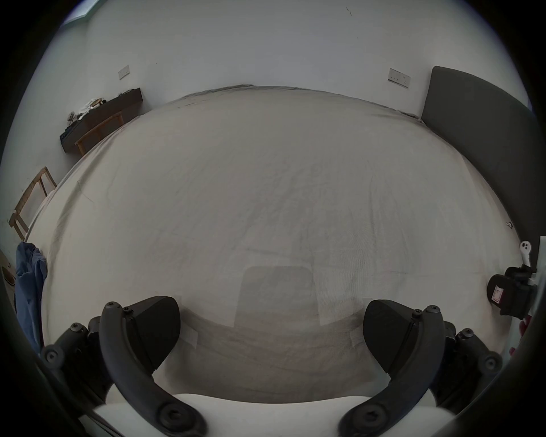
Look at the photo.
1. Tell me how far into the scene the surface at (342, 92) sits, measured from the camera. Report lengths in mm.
about 775 mm
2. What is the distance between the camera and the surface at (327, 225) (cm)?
about 12.1 cm
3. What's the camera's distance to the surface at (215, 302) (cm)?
about 8.5 cm
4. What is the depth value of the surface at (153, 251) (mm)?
about 105 mm
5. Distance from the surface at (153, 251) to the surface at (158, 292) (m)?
about 0.035 m
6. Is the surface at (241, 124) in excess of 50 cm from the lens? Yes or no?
no
